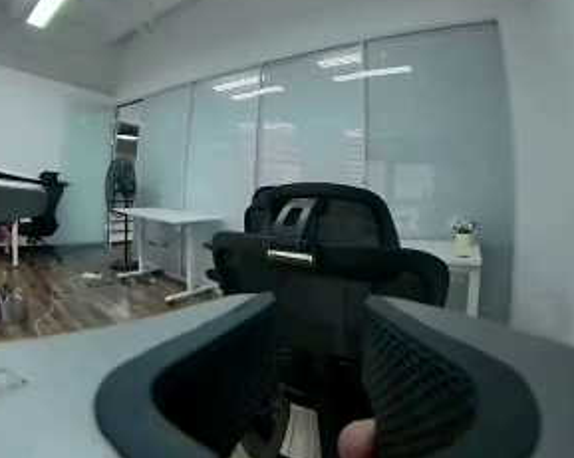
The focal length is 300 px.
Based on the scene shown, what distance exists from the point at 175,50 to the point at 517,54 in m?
3.858

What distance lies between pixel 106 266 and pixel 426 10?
179.25 inches

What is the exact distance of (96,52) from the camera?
4.025 metres

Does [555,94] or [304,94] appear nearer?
[555,94]

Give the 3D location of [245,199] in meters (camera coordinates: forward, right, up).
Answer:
(2.941, -0.409, 0.283)

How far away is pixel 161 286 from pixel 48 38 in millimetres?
4015

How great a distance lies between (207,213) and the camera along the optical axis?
3275mm

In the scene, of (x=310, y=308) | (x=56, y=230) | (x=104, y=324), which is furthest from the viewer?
(x=56, y=230)

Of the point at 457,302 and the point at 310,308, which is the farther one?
the point at 457,302

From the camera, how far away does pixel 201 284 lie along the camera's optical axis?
3.265 metres

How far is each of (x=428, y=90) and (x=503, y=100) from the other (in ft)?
1.795

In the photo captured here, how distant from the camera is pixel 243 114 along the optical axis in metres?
2.863

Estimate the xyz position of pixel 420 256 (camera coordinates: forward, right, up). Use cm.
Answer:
(47.1, 21.5, -5.2)

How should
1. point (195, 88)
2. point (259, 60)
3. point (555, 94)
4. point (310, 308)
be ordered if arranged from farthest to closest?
point (195, 88) > point (259, 60) > point (555, 94) > point (310, 308)

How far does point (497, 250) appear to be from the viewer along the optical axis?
1.781 m

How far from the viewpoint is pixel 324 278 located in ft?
1.876

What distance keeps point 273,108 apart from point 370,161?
109.3 centimetres

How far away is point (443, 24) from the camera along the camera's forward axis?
5.555 feet

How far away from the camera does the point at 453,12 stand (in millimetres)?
1635

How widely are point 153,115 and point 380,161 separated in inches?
124.75

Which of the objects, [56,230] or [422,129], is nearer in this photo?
[422,129]

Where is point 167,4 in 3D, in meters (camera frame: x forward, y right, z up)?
(2.984, -1.583, 2.689)

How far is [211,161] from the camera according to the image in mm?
3168
